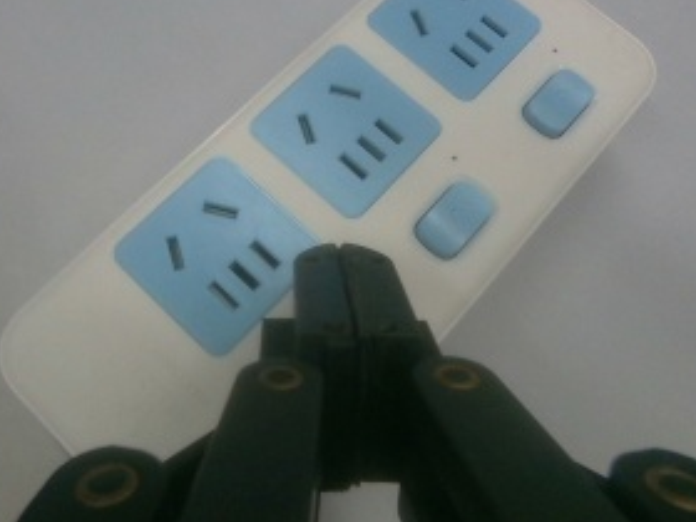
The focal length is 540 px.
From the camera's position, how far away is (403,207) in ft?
0.411

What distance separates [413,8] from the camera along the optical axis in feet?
0.459

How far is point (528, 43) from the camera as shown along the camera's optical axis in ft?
0.465

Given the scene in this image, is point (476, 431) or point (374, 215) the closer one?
point (476, 431)

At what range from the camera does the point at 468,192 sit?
0.127 metres

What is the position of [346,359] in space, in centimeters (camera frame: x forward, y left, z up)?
(7.7, 0.0, -1.4)

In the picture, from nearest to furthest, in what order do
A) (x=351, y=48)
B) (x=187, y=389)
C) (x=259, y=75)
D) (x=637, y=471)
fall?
(x=637, y=471)
(x=187, y=389)
(x=351, y=48)
(x=259, y=75)

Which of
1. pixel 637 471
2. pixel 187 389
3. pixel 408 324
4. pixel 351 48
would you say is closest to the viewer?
pixel 637 471

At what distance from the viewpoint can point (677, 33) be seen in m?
0.187

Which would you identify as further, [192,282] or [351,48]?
[351,48]

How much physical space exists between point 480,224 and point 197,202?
0.064m

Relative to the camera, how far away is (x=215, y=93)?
158 mm

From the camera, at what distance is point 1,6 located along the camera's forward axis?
0.507 feet

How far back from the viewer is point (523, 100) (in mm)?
137

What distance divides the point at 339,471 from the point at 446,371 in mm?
23

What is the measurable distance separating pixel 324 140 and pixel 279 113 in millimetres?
13

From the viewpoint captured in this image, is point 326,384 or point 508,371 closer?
point 326,384

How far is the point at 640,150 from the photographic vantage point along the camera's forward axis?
6.83 inches

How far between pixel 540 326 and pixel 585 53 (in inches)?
2.85

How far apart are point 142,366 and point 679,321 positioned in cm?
14.5

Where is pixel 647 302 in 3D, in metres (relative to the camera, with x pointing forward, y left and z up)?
(0.161, -0.083, -0.011)

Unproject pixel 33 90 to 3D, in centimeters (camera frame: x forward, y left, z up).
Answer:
(15.0, 9.3, 5.1)

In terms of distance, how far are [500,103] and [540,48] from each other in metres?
0.020
